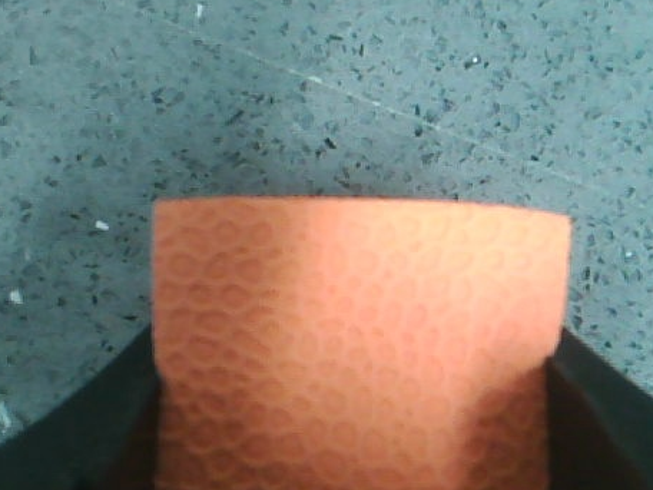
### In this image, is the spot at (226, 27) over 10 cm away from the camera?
yes

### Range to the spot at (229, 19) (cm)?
The camera is 16.6 cm from the spot at (229, 19).

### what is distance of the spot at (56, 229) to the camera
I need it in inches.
6.3 in from the camera.

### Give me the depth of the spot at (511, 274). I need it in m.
Depth: 0.098 m.

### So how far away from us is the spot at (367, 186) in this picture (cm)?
The spot at (367, 186) sits about 16.2 cm away.

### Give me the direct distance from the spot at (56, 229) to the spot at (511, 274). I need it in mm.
approx 106 mm

